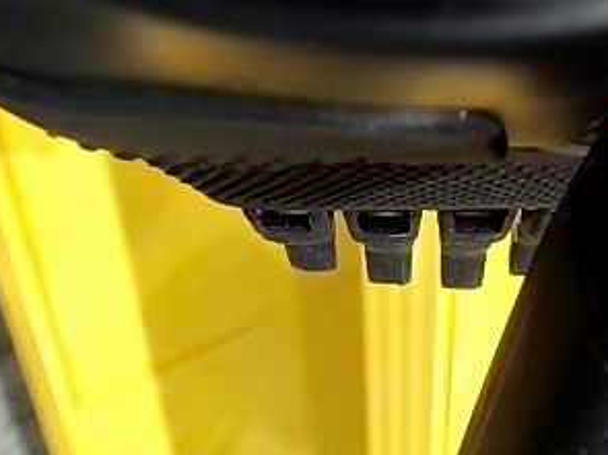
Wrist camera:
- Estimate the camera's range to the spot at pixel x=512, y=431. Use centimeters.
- I'd say 6.3 centimeters.
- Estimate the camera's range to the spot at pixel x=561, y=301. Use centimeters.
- Around 5.8 centimeters.
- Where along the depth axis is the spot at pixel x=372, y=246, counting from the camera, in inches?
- Looks like 6.6 inches.
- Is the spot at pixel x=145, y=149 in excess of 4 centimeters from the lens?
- Yes.
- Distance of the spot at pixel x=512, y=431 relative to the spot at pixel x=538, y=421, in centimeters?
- About 0.5 centimeters, straight-line.
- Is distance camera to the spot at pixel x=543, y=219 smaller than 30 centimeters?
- Yes.
